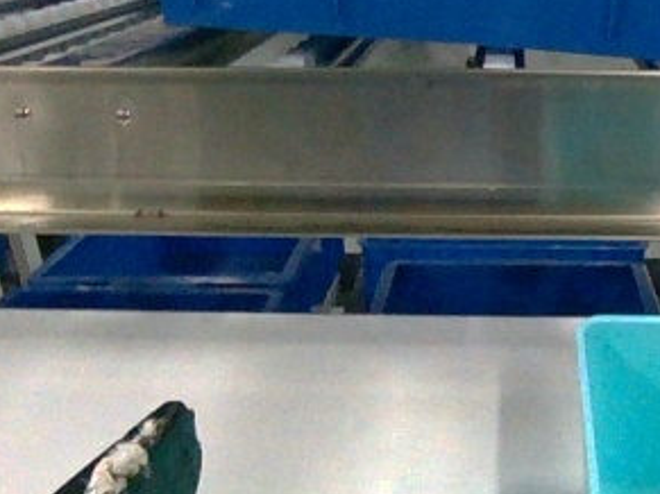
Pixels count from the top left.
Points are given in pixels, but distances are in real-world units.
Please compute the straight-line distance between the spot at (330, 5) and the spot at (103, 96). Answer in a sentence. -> Taking depth into account, the spot at (330, 5) and the spot at (103, 96) are 7 inches apart.
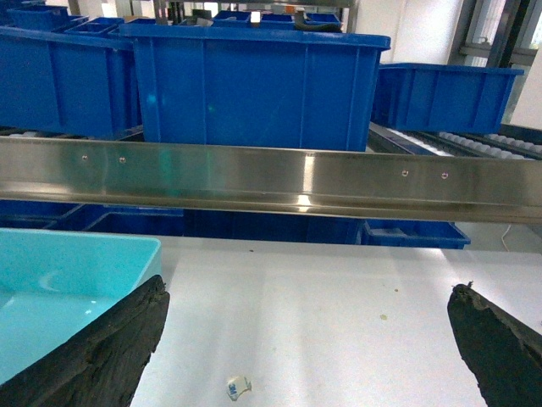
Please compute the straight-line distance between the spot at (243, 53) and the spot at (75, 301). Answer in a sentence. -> Taking depth into account, the spot at (243, 53) and the spot at (75, 301) are 15 inches apart.
